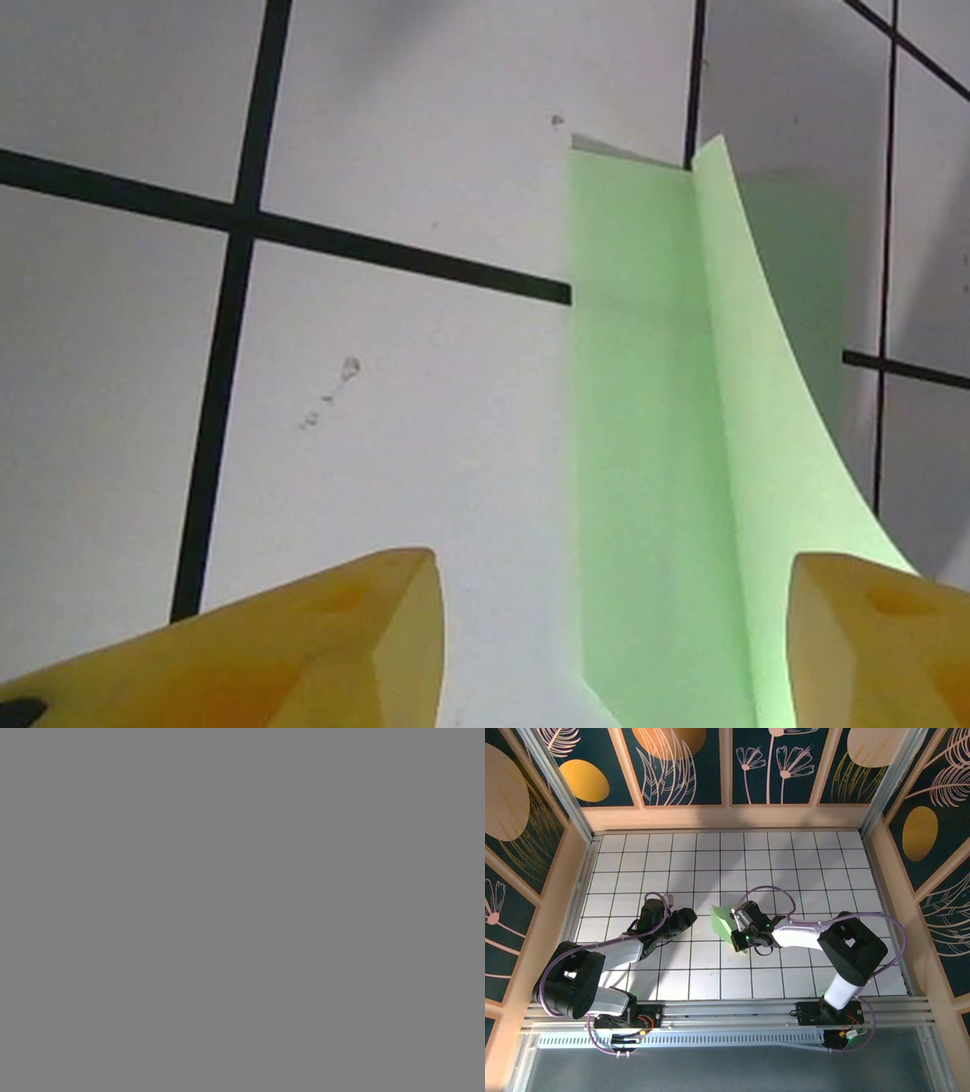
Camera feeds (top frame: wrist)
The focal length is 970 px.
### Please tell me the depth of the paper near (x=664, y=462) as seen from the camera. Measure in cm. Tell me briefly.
The camera sees the paper near (x=664, y=462) at a depth of 20 cm.

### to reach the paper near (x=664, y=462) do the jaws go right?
Yes.

